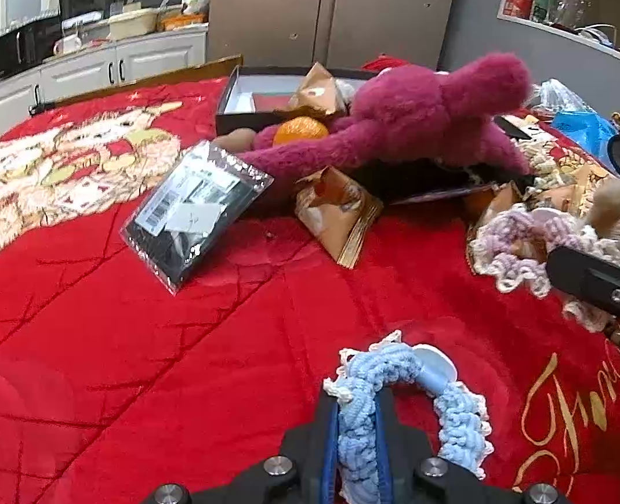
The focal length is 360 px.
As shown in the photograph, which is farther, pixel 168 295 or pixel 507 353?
pixel 168 295

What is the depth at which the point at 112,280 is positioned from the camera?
17.4 centimetres

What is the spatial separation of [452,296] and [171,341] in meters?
0.140

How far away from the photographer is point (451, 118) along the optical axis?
17.6 centimetres

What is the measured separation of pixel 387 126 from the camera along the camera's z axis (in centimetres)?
18.6

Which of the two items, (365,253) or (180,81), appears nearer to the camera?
(365,253)

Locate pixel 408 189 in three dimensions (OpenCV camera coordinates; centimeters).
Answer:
(6.3, -4.2, 22.5)

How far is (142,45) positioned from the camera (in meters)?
1.340

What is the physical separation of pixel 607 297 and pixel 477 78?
12.6 centimetres

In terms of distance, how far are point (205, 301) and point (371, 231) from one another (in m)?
0.108

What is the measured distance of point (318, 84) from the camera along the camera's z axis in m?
0.248

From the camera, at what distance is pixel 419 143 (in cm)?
18.7

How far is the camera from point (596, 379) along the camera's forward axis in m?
0.130

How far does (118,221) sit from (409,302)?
0.190 meters

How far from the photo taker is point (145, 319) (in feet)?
0.508

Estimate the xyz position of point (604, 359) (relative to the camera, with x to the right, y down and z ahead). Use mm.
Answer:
(162, 55, 140)

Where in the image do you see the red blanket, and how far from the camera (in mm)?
(129, 365), 134 mm

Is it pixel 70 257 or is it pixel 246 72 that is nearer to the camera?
pixel 70 257

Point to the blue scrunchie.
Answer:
(408, 412)
